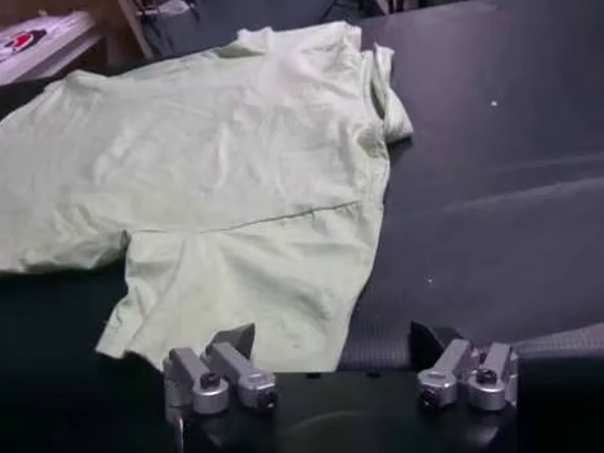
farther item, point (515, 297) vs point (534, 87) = Point (534, 87).
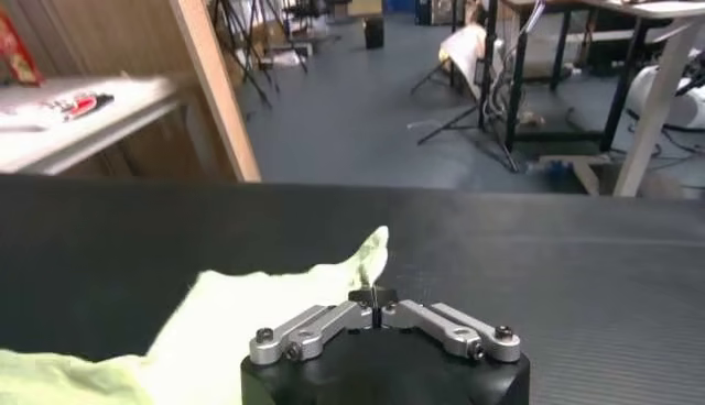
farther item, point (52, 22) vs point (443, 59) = Point (443, 59).
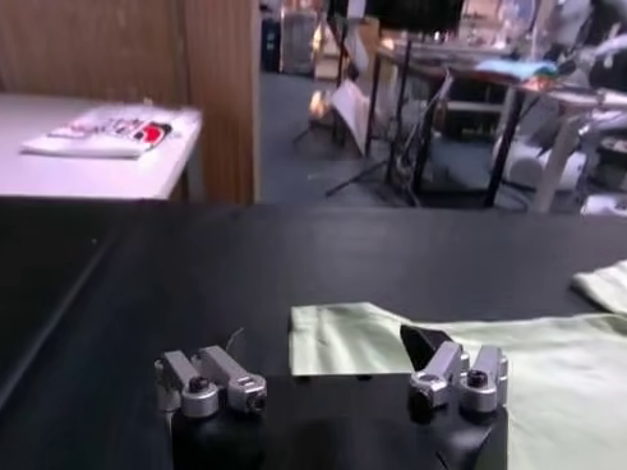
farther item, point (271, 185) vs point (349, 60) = Point (349, 60).
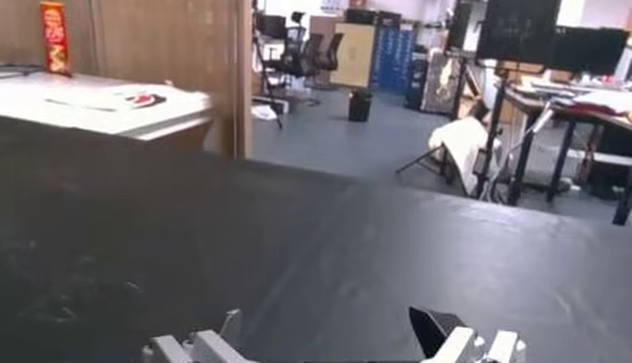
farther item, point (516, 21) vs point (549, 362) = Point (516, 21).
